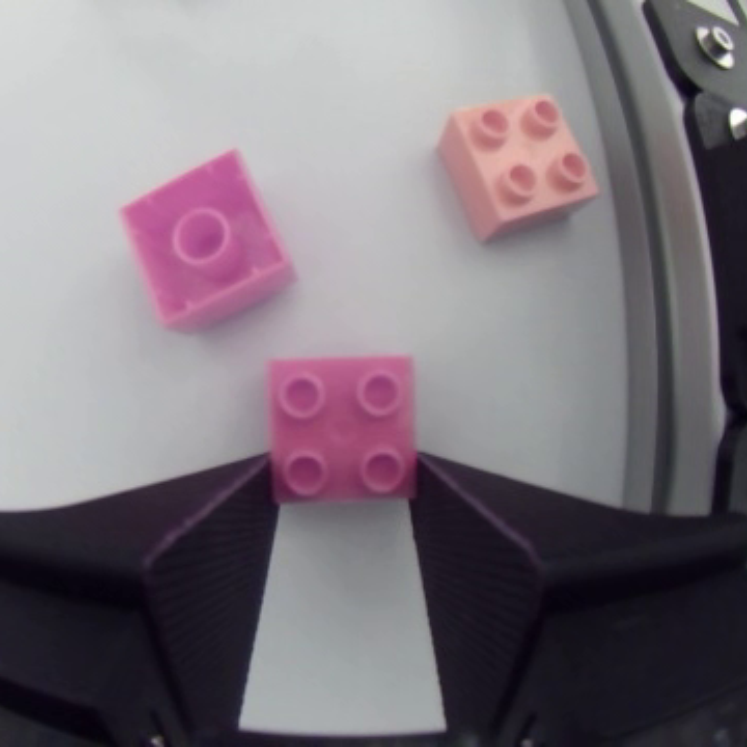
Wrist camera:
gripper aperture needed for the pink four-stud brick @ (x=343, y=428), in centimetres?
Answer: 3.0 centimetres
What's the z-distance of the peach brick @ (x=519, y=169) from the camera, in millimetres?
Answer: 103 millimetres
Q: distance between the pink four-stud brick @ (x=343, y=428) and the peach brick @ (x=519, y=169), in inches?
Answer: 2.9 inches
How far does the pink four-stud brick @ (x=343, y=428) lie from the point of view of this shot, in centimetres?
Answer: 9.6 centimetres
